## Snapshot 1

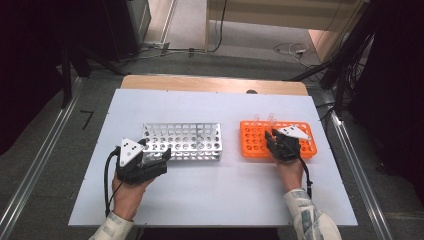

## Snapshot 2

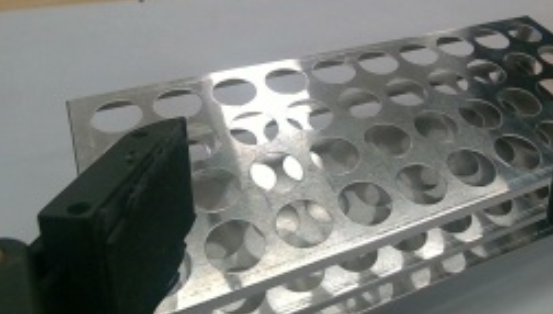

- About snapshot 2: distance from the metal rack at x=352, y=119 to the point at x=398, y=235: 5.3 centimeters
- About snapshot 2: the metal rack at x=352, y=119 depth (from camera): 19.0 centimeters
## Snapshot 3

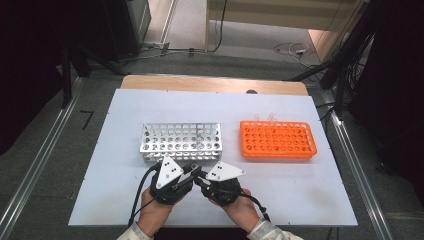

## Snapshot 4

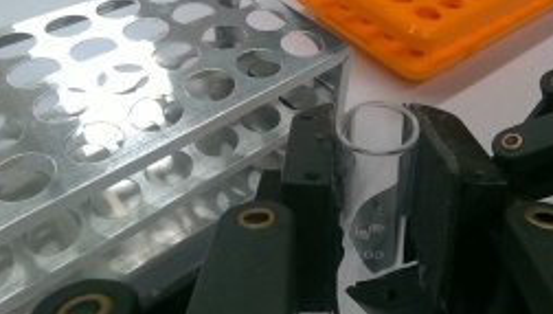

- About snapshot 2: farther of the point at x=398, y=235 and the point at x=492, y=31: The point at x=492, y=31
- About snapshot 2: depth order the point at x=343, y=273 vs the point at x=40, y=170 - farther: The point at x=40, y=170
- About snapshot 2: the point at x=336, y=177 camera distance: 17.0 centimeters
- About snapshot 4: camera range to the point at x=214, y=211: 21.4 centimeters
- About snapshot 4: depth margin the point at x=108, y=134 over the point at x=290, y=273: 10.4 centimeters
